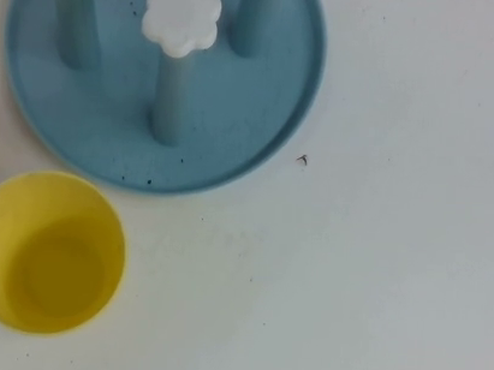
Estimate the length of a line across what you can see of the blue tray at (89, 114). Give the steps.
Actual size ≈ 18.9 cm
Opposite edges: (11, 83), (319, 83)
Size in pixels = 319 - 11 = 308 px
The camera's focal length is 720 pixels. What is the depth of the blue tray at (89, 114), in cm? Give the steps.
Depth = focal length · actual size / size in pixels = 720 · 18.9 / 308 = 44.2 cm
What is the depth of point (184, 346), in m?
0.425
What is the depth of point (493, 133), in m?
0.450
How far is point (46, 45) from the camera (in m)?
0.455
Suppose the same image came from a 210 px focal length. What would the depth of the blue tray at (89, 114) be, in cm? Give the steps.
Depth = focal length · actual size / size in pixels = 210 · 18.9 / 308 = 12.9 cm
